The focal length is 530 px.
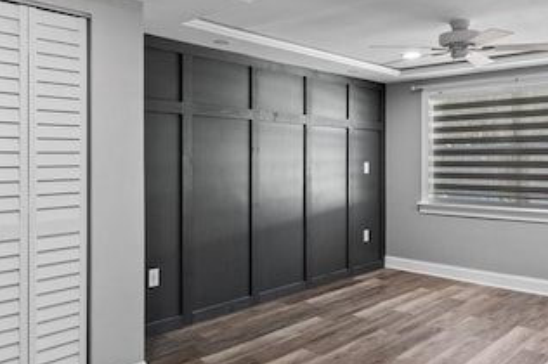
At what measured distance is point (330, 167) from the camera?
5581 millimetres

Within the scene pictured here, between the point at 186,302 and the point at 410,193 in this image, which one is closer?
the point at 186,302

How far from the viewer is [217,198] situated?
4.45m

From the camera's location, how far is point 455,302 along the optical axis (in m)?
4.92

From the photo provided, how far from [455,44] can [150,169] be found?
7.73 ft

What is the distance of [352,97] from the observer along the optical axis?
19.2 feet

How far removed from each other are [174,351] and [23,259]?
1.43 meters

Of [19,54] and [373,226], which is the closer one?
[19,54]

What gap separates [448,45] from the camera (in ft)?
12.1

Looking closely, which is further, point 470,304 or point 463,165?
point 463,165

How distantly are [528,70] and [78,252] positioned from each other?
4423 mm

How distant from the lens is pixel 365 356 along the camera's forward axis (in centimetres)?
362

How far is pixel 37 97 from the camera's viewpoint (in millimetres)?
2627

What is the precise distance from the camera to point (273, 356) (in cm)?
359

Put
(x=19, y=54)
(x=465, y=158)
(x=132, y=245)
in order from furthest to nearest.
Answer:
1. (x=465, y=158)
2. (x=132, y=245)
3. (x=19, y=54)

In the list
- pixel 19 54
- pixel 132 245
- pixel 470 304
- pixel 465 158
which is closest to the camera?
pixel 19 54

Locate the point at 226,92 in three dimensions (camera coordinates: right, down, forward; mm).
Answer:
(-409, -765, 4482)

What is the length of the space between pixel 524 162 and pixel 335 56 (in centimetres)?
220

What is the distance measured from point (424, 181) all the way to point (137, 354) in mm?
3954

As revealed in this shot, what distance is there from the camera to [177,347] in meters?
3.76

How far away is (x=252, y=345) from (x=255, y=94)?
2.14m

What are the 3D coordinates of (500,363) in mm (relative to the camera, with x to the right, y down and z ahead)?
(1455, 1161, 3524)

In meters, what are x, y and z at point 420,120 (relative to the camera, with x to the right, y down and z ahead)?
(1.65, -0.70, 6.02)
